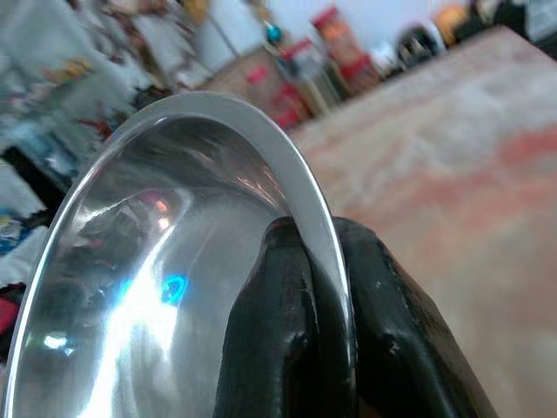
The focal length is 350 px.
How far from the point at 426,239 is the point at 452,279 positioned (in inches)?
1.88

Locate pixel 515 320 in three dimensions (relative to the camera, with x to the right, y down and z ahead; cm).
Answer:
(13.0, 6.1, 19.0)

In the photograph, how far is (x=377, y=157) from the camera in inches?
17.40

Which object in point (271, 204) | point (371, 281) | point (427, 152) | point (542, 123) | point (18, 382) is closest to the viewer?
point (371, 281)

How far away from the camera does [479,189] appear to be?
0.290 meters

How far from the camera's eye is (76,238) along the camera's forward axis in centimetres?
16.9

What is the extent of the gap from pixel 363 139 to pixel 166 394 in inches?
17.33

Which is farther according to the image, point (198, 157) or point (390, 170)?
point (390, 170)

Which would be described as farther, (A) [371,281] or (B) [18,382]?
(B) [18,382]

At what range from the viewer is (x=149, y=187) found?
16.1 cm

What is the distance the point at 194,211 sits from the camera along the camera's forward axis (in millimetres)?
159

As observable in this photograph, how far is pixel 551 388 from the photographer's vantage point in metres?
0.158

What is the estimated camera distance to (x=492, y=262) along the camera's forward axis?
0.741 ft

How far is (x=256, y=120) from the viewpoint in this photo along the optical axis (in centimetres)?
9.4

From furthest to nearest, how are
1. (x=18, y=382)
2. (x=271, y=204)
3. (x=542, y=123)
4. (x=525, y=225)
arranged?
(x=542, y=123) > (x=525, y=225) > (x=18, y=382) > (x=271, y=204)

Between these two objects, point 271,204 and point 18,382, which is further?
point 18,382

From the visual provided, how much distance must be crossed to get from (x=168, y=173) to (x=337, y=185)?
314mm

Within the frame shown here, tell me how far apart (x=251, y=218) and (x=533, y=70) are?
42.9cm

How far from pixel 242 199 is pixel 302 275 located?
78 millimetres

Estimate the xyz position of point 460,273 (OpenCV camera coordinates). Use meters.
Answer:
(0.123, 0.044, 0.234)

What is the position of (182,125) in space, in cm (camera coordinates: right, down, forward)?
(-3.3, -2.8, 12.3)

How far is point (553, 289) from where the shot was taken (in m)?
0.191

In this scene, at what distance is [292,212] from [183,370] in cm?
10.5
